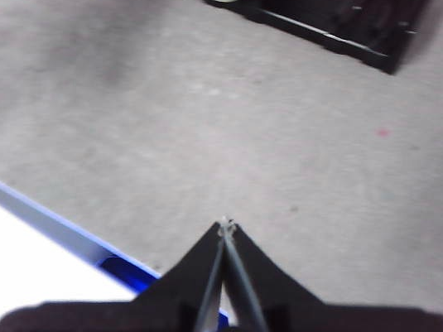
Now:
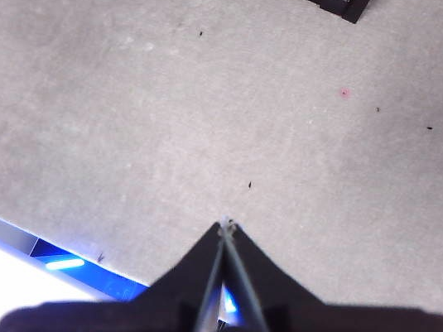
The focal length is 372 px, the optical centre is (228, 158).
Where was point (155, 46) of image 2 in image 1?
[219, 92]
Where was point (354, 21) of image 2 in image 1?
[393, 74]
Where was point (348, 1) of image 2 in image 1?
[385, 56]
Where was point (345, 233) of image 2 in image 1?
[385, 260]
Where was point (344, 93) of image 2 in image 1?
[383, 133]
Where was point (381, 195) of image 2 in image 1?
[420, 226]
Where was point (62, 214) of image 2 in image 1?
[129, 225]
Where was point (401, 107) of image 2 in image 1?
[437, 146]
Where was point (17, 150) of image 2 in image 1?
[100, 170]
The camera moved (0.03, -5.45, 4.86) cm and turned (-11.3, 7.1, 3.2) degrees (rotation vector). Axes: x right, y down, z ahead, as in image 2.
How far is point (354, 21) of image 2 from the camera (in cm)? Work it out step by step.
Same point in image 1: (393, 74)
Lens distortion: small
Without the rotation = (393, 74) rotated by (11.3, -7.1, -3.2) degrees = (342, -10)
Parallax in y = -10 - 21 = -31 px
Pixels from centre = -10 - 158 = -168 px
Depth = (focal length * move down - pixels from centre * move ahead) / parallax = (372 * (-5.45) - (-168) * 4.86) / (-31) = (-2027.4 - (-816.48)) / (-31) = -1210.92 / (-31) = 39.1 cm
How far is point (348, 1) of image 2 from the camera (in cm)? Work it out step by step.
Same point in image 1: (385, 56)
Lens distortion: small
Without the rotation = (385, 56) rotated by (11.3, -7.1, -3.2) degrees = (335, -30)
Parallax in y = -30 - 1 = -31 px
Pixels from centre = -30 - 158 = -188 px
Depth = (focal length * move down - pixels from centre * move ahead) / parallax = (372 * (-5.45) - (-188) * 4.86) / (-31) = (-2027.4 - (-913.68)) / (-31) = -1113.72 / (-31) = 35.9 cm
